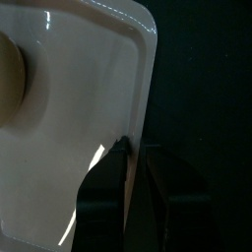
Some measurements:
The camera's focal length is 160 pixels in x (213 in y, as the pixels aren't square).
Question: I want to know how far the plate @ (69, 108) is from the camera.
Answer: 13.4 centimetres.

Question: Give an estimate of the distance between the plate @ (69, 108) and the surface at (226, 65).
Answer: 13.9 centimetres.

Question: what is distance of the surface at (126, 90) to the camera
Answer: 13.3 centimetres.

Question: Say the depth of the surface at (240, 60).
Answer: 13.1 centimetres.

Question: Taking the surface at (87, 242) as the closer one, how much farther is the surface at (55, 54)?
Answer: 6.3 centimetres.

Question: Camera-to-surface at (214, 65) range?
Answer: 13.2 centimetres.

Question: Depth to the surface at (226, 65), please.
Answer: 13.2 centimetres.

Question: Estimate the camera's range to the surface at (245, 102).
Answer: 13.7 centimetres.

